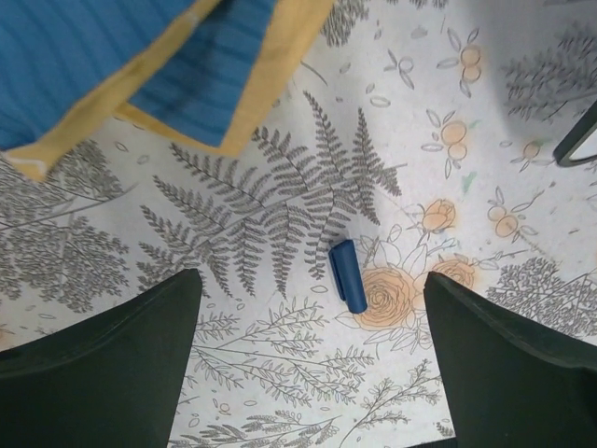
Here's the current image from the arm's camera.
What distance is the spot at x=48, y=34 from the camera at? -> 17.3 centimetres
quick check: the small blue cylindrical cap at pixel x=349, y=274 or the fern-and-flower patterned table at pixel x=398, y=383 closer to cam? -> The small blue cylindrical cap
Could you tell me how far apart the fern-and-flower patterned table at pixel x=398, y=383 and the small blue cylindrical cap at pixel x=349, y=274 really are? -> 8.7 centimetres
